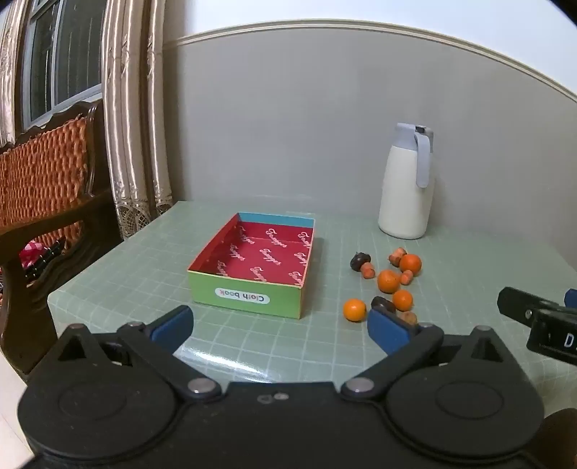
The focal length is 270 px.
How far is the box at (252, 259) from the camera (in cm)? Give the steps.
Actual size ~ 19.0 cm
Edges: (200, 251), (308, 269)
Size in the image = sqrt((308 - 200)**2 + (269 - 251)**2) = 109 px
Depth = focal length * actual size / size in the image = 270 * 19.0 / 109 = 47.1 cm
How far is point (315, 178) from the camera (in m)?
0.737
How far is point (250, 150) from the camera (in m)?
0.743
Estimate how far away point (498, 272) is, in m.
0.453
